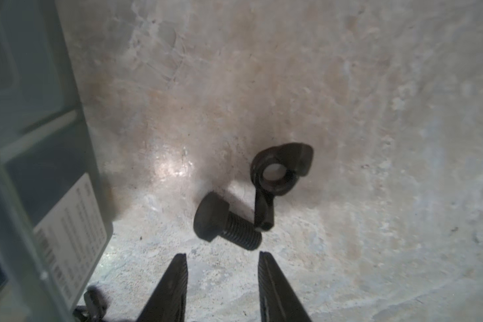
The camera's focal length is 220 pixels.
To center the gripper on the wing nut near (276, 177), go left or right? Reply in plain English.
From the hand's current position, the wing nut near (276, 177) is to the right.
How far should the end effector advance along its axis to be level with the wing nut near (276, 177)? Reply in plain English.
Along the tool axis, the wing nut near (276, 177) sits beyond the tool tip by 2.1 centimetres.
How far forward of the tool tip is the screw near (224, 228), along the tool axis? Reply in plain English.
Depth-wise, along the approach, the screw near (224, 228) lies in front of the fingers by 1.1 centimetres.
